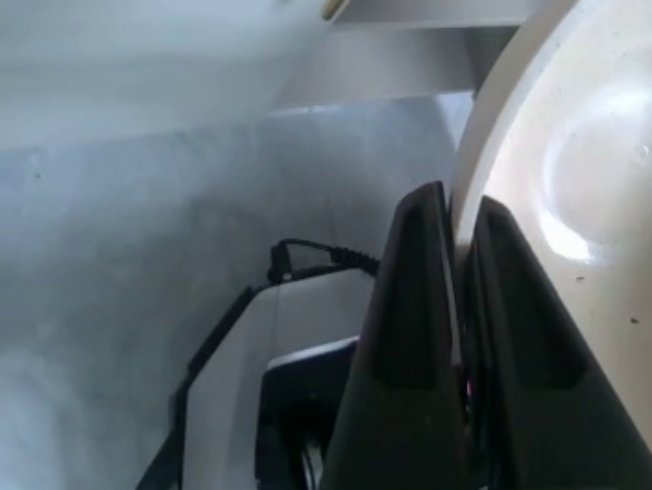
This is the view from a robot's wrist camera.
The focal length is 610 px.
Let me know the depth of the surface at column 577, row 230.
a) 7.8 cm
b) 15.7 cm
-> b
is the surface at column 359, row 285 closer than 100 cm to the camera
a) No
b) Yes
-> b
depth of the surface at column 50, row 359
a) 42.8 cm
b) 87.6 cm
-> b
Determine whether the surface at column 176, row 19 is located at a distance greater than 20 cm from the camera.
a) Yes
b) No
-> a
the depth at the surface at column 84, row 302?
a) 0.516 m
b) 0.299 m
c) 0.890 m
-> c
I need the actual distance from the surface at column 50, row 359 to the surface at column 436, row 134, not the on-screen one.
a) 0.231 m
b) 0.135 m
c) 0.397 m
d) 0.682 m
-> d
